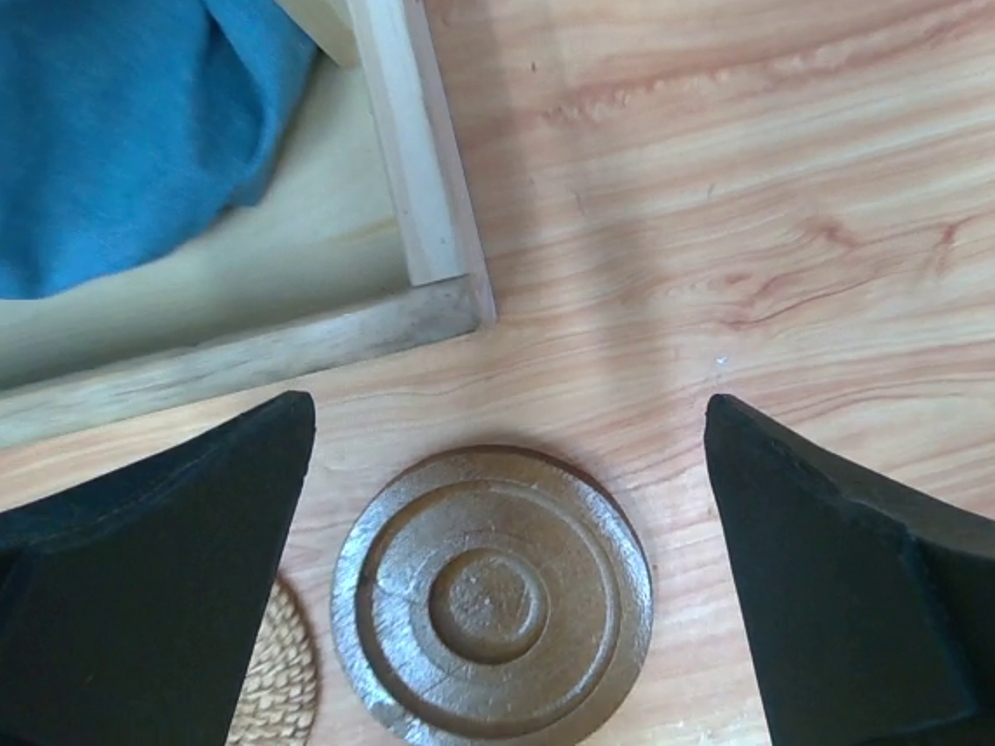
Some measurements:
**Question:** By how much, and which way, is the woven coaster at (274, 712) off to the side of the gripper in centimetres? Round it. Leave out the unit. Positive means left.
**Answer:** 9

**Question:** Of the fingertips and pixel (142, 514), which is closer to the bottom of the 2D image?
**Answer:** pixel (142, 514)

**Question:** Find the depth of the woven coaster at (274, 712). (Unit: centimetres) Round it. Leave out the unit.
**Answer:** 24

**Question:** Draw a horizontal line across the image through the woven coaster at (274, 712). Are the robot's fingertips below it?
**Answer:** no

